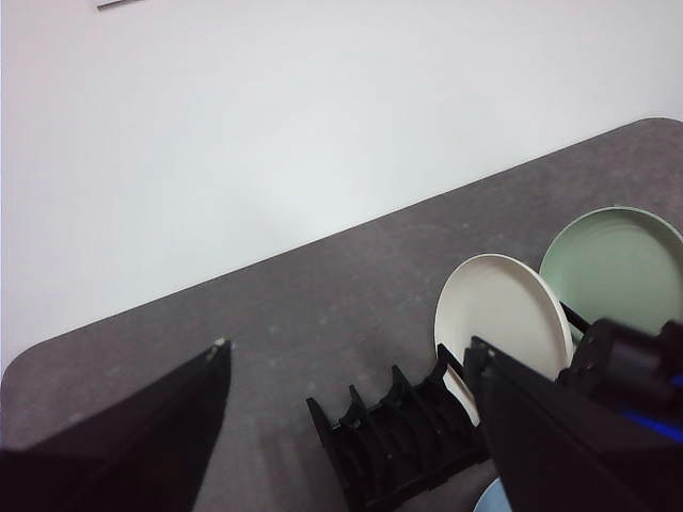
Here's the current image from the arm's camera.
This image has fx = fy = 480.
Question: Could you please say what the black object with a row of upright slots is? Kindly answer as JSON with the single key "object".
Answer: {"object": "dish rack"}

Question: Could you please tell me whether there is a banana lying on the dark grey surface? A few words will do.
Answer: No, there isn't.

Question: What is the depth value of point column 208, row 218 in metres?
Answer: 0.855 m

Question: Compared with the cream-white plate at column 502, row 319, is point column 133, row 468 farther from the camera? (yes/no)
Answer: no

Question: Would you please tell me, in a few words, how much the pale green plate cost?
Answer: I can't tell from the photo.

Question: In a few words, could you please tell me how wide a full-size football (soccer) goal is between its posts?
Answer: About 7.3 metres (8 yards).

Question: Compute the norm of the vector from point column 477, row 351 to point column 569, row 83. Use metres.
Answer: 1.030 m

